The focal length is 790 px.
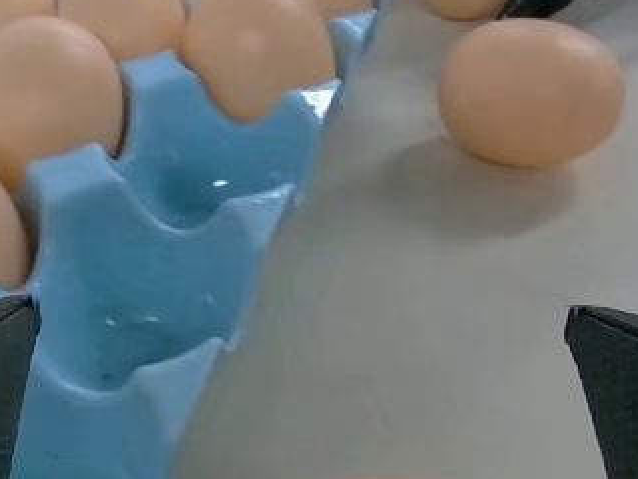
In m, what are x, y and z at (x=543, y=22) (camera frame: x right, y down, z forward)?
(0.058, -0.057, 0.214)

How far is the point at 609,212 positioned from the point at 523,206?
22mm

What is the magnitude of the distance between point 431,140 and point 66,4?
115mm

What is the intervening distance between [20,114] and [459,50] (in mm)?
117

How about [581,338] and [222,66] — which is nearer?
[581,338]

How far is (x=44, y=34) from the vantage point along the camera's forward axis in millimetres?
189

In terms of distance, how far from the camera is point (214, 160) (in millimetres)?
203

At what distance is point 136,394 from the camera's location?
12.9cm

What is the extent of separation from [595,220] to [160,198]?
115mm

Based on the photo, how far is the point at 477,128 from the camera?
0.218 m

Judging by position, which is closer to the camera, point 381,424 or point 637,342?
point 637,342

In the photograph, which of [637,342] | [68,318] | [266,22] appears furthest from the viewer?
[266,22]

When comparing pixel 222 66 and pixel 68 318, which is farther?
pixel 222 66

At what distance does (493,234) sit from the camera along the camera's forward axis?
0.214m

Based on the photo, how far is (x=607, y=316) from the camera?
99 mm

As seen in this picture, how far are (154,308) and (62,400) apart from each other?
0.120 ft

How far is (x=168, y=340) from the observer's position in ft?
0.555

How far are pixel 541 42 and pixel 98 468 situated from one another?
0.494ft

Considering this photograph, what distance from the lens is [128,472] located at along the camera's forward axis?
13.1 cm

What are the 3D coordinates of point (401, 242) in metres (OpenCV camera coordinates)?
(0.022, 0.001, 0.214)

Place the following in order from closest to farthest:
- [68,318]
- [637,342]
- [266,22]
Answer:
[637,342]
[68,318]
[266,22]

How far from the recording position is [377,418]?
6.66 inches

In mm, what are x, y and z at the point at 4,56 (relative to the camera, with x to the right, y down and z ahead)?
(-76, -45, 187)
